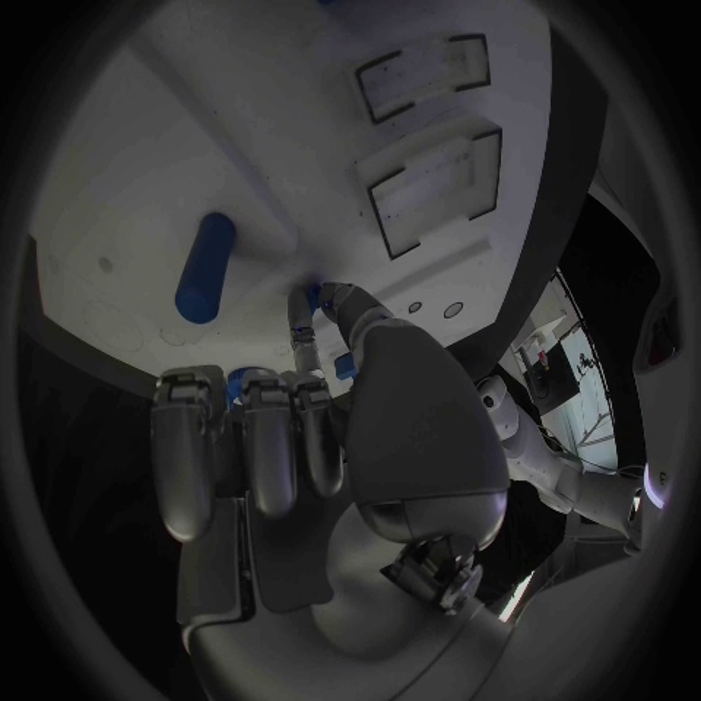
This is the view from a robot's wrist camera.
(1) What depth would a depth sensor at the camera report for the surface at [250, 333]?
Solution: Approximately 15.2 centimeters
(2) Is the blue cylinder located at [203, 269] or the surface at [495, 257] the nearer one?
Solution: The blue cylinder located at [203, 269]
(3) what is distance of the surface at [381, 244] to the camera
Solution: Approximately 11.6 centimeters
(4) Compute the norm of the vector from the surface at [495, 257] to the blue cylinder located at [203, 269].
Solution: Approximately 20.7 centimeters
